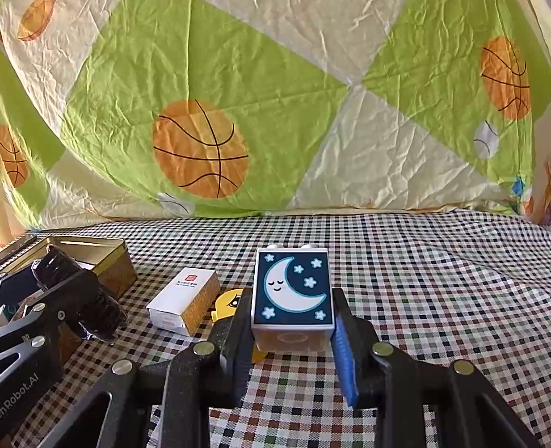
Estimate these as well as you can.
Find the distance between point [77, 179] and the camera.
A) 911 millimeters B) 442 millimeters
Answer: B) 442 millimeters
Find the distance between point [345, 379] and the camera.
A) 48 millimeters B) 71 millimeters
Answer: B) 71 millimeters
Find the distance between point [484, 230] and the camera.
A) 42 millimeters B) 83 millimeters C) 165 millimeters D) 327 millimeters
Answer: D) 327 millimeters
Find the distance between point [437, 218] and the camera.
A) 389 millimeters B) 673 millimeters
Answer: A) 389 millimeters
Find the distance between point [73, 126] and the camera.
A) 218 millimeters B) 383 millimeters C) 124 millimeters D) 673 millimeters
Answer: B) 383 millimeters
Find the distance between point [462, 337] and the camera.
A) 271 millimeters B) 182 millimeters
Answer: B) 182 millimeters
